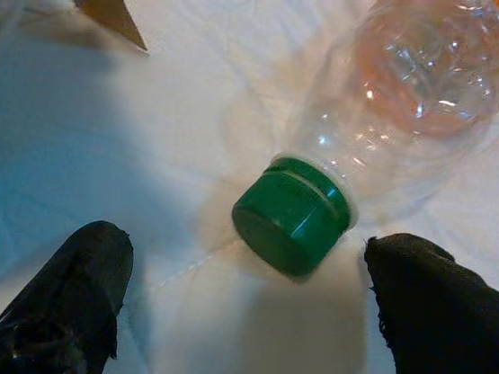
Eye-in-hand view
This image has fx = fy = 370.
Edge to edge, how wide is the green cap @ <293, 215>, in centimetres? 2.9 cm
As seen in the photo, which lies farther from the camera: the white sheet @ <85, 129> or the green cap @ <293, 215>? the white sheet
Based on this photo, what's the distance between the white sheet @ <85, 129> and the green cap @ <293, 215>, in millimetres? 84 mm
